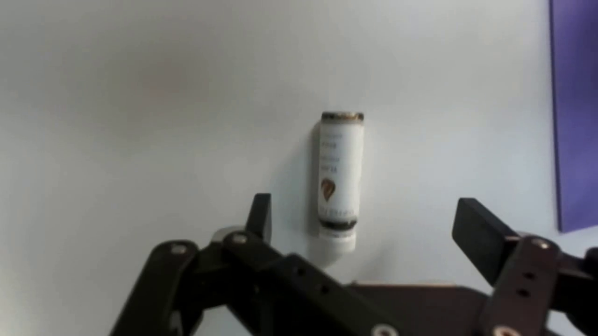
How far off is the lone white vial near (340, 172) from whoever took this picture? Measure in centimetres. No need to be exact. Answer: 18 cm
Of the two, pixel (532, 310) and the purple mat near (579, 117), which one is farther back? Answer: the purple mat near (579, 117)
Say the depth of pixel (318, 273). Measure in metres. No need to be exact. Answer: 0.09 m
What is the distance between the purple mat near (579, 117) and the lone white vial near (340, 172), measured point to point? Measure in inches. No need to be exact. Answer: 6 in
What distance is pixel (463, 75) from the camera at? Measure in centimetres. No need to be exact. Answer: 20 cm
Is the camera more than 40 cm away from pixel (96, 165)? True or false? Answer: false
